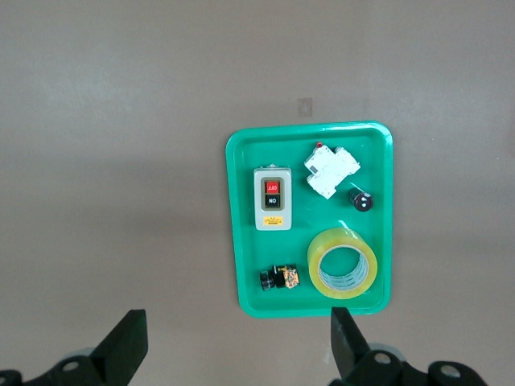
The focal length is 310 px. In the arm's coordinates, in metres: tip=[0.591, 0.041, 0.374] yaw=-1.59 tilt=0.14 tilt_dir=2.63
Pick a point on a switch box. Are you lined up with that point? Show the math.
Switch box: at (272, 180)
Going straight down, the gripper lands at: (267, 192)
Gap right in the image: about 0.008 m
Gap up in the image: about 0.017 m
Image right, in the arm's axes = (cos(yaw), sin(yaw)) = (cos(-1.59), sin(-1.59)) = (-0.019, -1.000)
Image up, in the arm's axes = (-sin(yaw), cos(yaw)) = (1.000, -0.019)
Move = gap right * image right + gap up * image up = 0.008 * (-0.019, -1.000) + 0.017 * (1.000, -0.019) = (0.017, -0.008) m
New position = tip + move = (0.591, 0.041) + (0.017, -0.008) = (0.608, 0.033) m
Length of the move = sqrt(0.017^2 + (-0.008)^2) = 0.019 m
Lined up (within 0.02 m)? 0.019 < 0.02, so yes
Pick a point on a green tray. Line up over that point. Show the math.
Green tray: at (285, 146)
Going straight down, the gripper lands at: (267, 192)
Gap right in the image: about 0.028 m
Gap up in the image: about 0.066 m
Image right, in the arm's axes = (cos(yaw), sin(yaw)) = (cos(-1.59), sin(-1.59)) = (-0.019, -1.000)
Image up, in the arm's axes = (-sin(yaw), cos(yaw)) = (1.000, -0.019)
Move = gap right * image right + gap up * image up = 0.028 * (-0.019, -1.000) + 0.066 * (1.000, -0.019) = (0.065, -0.029) m
New position = tip + move = (0.591, 0.041) + (0.065, -0.029) = (0.656, 0.012) m
Length of the move = sqrt(0.065^2 + (-0.029)^2) = 0.071 m
Lined up before moving (within 0.02 m)? 0.071 >= 0.02, so no
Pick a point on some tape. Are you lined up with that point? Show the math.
Tape: at (349, 285)
Going straight down, the gripper lands at: (267, 192)
Gap right in the image: about 0.136 m
Gap up in the image: about -0.166 m
Image right, in the arm's axes = (cos(yaw), sin(yaw)) = (cos(-1.59), sin(-1.59)) = (-0.019, -1.000)
Image up, in the arm's axes = (-sin(yaw), cos(yaw)) = (1.000, -0.019)
Move = gap right * image right + gap up * image up = 0.136 * (-0.019, -1.000) + (-0.166) * (1.000, -0.019) = (-0.169, -0.133) m
New position = tip + move = (0.591, 0.041) + (-0.169, -0.133) = (0.422, -0.092) m
Length of the move = sqrt((-0.169)^2 + (-0.133)^2) = 0.215 m
Lined up (within 0.02 m)? 0.215 >= 0.02, so no
